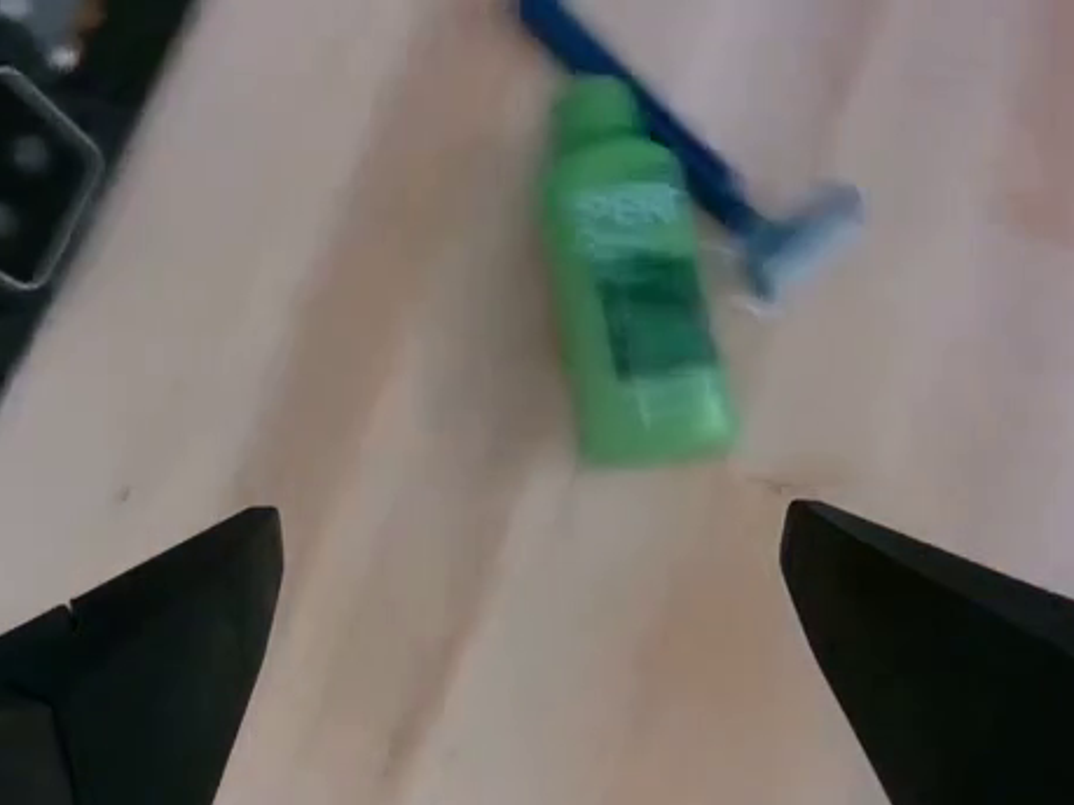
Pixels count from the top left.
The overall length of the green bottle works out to 97 mm.
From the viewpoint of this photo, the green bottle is 171 mm away.
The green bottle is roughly 34 mm across.
